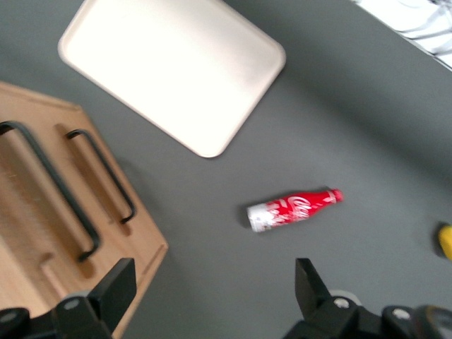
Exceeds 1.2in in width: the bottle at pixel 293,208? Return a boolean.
True
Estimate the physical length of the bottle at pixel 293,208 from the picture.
About 7.7in.
